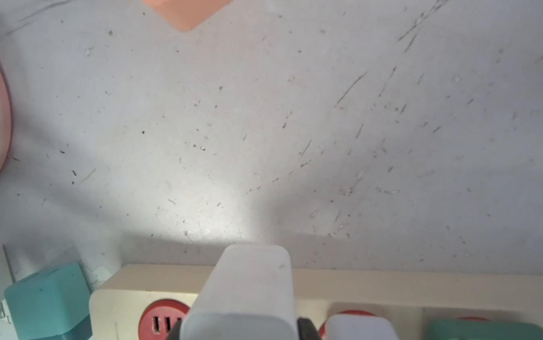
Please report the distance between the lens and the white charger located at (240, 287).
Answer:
Relative to the camera, the white charger located at (240, 287) sits at a depth of 86 millimetres.
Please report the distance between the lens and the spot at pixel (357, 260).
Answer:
Relative to the camera, the spot at pixel (357, 260) sits at a depth of 149 millimetres.
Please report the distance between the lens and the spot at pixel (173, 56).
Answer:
Relative to the camera, the spot at pixel (173, 56) sits at a depth of 141 millimetres.
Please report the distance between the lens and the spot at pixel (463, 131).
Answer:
Relative to the camera, the spot at pixel (463, 131) sits at a depth of 137 millimetres.
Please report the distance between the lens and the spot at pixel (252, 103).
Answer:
Relative to the camera, the spot at pixel (252, 103) sits at a depth of 141 millimetres.
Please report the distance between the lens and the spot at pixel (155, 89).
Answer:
Relative to the camera, the spot at pixel (155, 89) sits at a depth of 144 millimetres.
